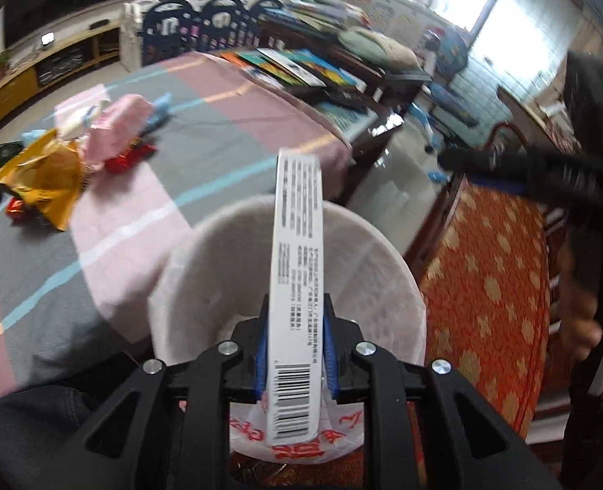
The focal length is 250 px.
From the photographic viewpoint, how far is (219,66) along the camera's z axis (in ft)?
1.458

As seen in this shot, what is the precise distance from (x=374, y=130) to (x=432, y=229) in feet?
1.832

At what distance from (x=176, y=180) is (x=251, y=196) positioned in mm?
98

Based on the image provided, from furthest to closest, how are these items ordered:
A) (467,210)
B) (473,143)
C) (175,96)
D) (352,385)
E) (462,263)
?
(473,143) > (467,210) > (462,263) > (175,96) > (352,385)

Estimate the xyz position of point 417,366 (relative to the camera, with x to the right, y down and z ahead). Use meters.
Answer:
(0.041, 0.043, 0.073)

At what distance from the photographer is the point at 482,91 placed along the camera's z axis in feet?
4.655

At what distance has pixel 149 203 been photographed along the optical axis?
244 millimetres

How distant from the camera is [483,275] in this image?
1.559 feet

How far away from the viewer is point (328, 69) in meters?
0.545

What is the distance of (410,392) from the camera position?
0.066 m

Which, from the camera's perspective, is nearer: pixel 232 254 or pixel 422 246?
pixel 232 254

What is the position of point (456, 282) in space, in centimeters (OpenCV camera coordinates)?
(31.9, 7.8, 43.7)

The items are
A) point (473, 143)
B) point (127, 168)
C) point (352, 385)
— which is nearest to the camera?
point (352, 385)

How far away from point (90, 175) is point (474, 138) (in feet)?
8.344

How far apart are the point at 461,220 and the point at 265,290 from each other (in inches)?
20.32

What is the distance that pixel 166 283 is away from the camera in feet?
0.650

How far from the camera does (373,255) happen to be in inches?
11.97

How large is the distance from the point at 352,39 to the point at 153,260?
722 millimetres

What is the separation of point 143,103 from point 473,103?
241.4 cm

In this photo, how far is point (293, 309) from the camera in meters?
0.093

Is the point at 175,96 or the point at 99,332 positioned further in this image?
the point at 175,96

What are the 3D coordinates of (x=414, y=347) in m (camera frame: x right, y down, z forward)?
(0.125, 0.114, 0.239)
